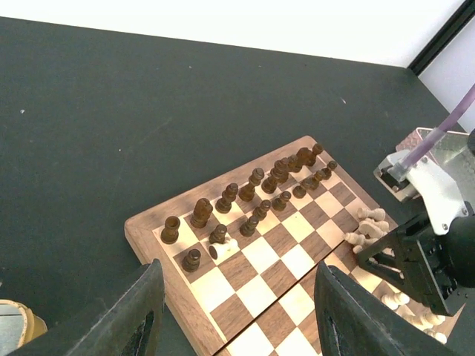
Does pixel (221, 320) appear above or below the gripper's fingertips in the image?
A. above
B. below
B
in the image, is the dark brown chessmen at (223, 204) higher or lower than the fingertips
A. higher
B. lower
A
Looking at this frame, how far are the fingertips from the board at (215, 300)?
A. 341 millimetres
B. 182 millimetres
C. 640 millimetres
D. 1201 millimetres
B
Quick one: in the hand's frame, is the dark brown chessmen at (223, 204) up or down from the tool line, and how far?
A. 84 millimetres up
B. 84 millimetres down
B
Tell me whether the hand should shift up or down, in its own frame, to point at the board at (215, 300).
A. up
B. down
B
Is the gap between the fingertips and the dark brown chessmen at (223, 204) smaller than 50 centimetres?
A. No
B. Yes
B
